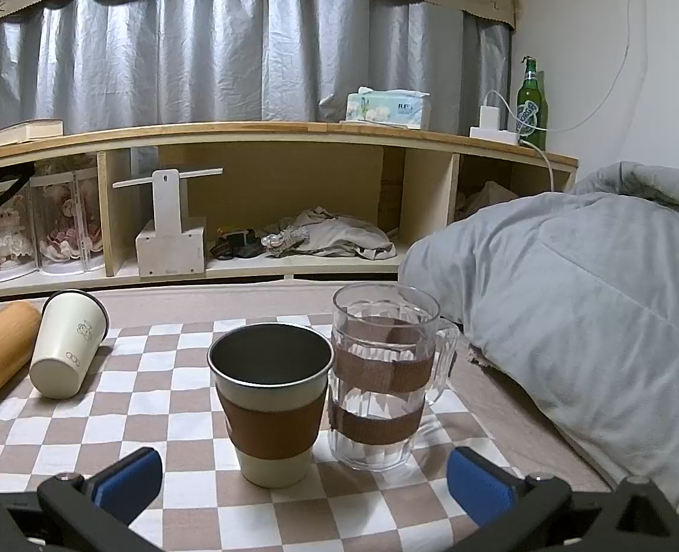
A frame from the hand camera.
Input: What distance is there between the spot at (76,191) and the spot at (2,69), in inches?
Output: ~22.0 in
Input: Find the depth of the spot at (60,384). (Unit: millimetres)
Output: Looks like 364 mm.
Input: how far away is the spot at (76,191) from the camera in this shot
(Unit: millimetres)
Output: 778 mm from the camera.
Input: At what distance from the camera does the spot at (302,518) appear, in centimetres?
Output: Around 27.5 cm.
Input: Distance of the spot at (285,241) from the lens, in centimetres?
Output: I'd estimate 93.1 cm.
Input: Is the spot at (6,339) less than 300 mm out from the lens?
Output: No.
